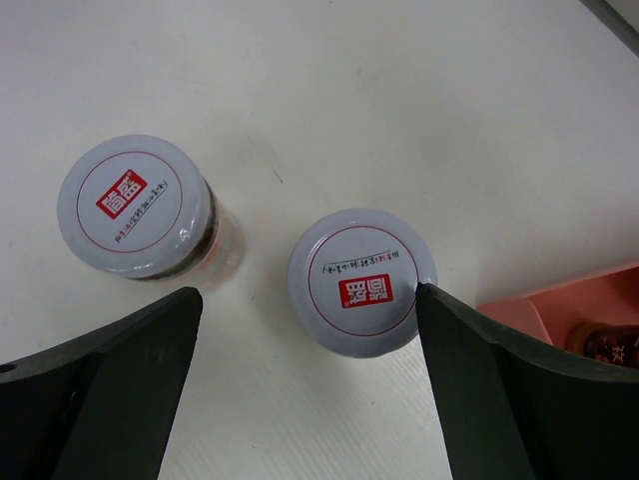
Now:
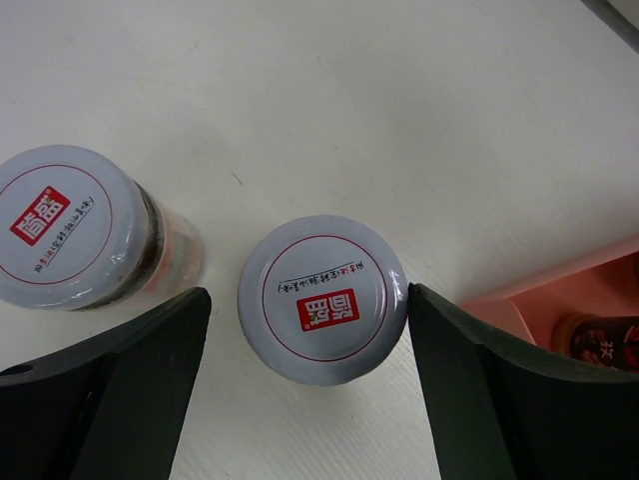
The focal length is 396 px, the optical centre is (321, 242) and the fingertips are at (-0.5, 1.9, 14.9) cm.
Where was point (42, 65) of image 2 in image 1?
[110, 66]
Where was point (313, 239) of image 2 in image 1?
[355, 228]
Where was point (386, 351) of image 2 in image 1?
[414, 332]
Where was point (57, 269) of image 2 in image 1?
[133, 240]
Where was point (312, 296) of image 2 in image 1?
[352, 278]
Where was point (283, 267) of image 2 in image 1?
[328, 251]
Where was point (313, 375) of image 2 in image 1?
[349, 347]
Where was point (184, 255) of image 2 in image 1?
[230, 241]
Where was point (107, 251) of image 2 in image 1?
[176, 227]
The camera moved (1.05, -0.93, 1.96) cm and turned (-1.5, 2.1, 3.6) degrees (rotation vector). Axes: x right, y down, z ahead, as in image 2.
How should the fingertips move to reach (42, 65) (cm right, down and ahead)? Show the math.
Same point in image 1: (110, 66)
Lens distortion: small
Without the rotation = (110, 66) rotated by (1.5, -2.1, -3.6) degrees = (77, 64)
Parallax in x = 77 - 42 = 35 px
Pixels from centre = 77 - 321 = -244 px
Depth = (focal length · move right - pixels from centre · move ahead) / parallax = (396 · 1.05 - (-244) · 1.96) / 35 = (415.8 - (-478.24)) / 35 = 894.04 / 35 = 25.5 cm
Right of the camera ≈ -18.2 cm
Down from the camera ≈ -11.6 cm
From the fingertips = (right, down, depth) - fingertips = (-18.2, -11.6, 25.5) - (-0.5, 1.9, 14.9) = (-17.7, -13.5, 10.6) cm
Between the fingers? no
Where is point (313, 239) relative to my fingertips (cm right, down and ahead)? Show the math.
Same point in image 1: (355, 228)
Lens distortion: small
Without the rotation = (355, 228) rotated by (1.5, -2.1, -3.6) degrees = (339, 216)
Parallax in x = 339 - 313 = 26 px
Pixels from centre = 339 - 321 = 18 px
Depth = (focal length · move right - pixels from centre · move ahead) / parallax = (396 · 1.05 - 18 · 1.96) / 26 = (415.8 - 35.28) / 26 = 380.52 / 26 = 14.6 cm
Right of the camera = (x - centre x) · depth / focal length = (313 - 321) · 14.6 / 396 = -0.3 cm
Down from the camera = (y - centre y) · depth / focal length = (239 - 242) · 14.6 / 396 = -0.1 cm
From the fingertips = (right, down, depth) - fingertips = (-0.3, -0.1, 14.6) - (-0.5, 1.9, 14.9) = (0.2, -2.0, -0.3) cm
Between the fingers? maybe
